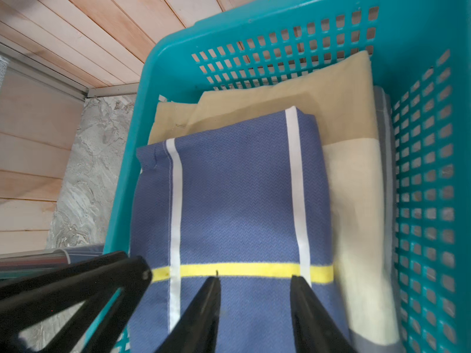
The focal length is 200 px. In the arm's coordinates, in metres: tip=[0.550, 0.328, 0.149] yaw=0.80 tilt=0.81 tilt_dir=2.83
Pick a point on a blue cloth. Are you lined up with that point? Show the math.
Blue cloth: at (237, 210)
Where the gripper would land if lowered vertically: (285, 272)
Error right in the image ~ -0.031 m
Error up in the image ~ 0.038 m
Image right, in the arm's axes = (cos(yaw), sin(yaw)) = (cos(0.80), sin(0.80)) = (0.697, 0.717)
Image up, in the arm's axes = (-sin(yaw), cos(yaw)) = (-0.717, 0.697)
Move = error right * image right + error up * image up = -0.031 * (0.697, 0.717) + 0.038 * (-0.717, 0.697) = (-0.049, 0.004) m
Goal = tip + move = (0.550, 0.328) + (-0.049, 0.004) = (0.501, 0.332) m
Distance to move = sqrt((-0.049)**2 + 0.004**2) = 0.049 m
Lined up (within 0.02 m)? 0.049 >= 0.02, so no
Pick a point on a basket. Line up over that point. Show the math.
Basket: at (436, 44)
Where the gripper would land if lowered vertically: (285, 272)
Error right in the image ~ 0.099 m
Error up in the image ~ 0.127 m
Image right, in the arm's axes = (cos(yaw), sin(yaw)) = (cos(0.80), sin(0.80)) = (0.697, 0.717)
Image up, in the arm's axes = (-sin(yaw), cos(yaw)) = (-0.717, 0.697)
Move = error right * image right + error up * image up = 0.099 * (0.697, 0.717) + 0.127 * (-0.717, 0.697) = (-0.022, 0.160) m
Goal = tip + move = (0.550, 0.328) + (-0.022, 0.160) = (0.528, 0.488) m
Distance to move = sqrt((-0.022)**2 + 0.160**2) = 0.162 m
Lined up before moving (within 0.02 m)? 0.162 >= 0.02, so no
